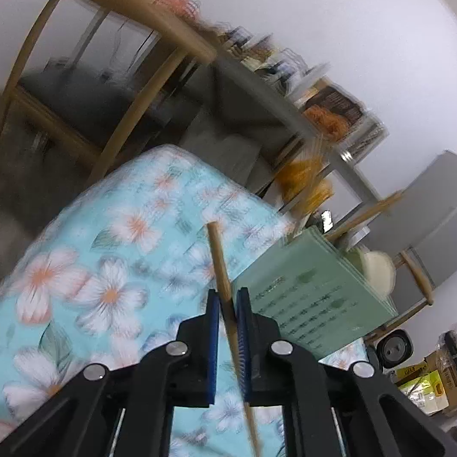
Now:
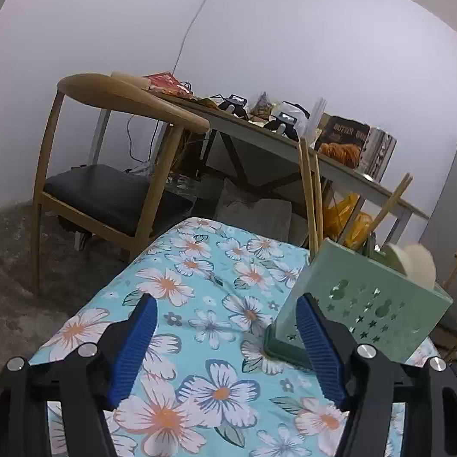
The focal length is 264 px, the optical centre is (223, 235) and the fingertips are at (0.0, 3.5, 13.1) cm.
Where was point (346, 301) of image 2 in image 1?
[309, 286]
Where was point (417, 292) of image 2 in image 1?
[371, 299]
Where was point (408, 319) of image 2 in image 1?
[354, 317]
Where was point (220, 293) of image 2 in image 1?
[186, 242]
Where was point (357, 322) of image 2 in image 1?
[310, 307]
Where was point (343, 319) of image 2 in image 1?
[299, 302]
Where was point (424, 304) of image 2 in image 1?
[373, 309]
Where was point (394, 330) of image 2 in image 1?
[339, 322]
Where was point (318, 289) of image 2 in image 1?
[290, 270]
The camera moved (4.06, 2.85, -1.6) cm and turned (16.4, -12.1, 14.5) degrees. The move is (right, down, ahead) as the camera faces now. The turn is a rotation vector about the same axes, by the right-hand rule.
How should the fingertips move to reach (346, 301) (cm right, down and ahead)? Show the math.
Match in image 1: (309, 286)
Lens distortion: too large to triangulate
Depth ≈ 23.2 cm
Right of the camera ≈ 11.9 cm
Down from the camera ≈ 6.4 cm
Offset = (right, down, depth) - fingertips = (11.9, 6.4, 23.2) - (0.0, 3.5, 13.1) = (11.9, 2.9, 10.1) cm
Between the fingers? no
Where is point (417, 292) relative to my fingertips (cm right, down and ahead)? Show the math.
Match in image 1: (371, 299)
Lens distortion: too large to triangulate
Depth ≈ 21.2 cm
Right of the camera ≈ 19.9 cm
Down from the camera ≈ 5.9 cm
Offset = (right, down, depth) - fingertips = (19.9, 5.9, 21.2) - (0.0, 3.5, 13.1) = (19.9, 2.4, 8.1) cm
Between the fingers? no
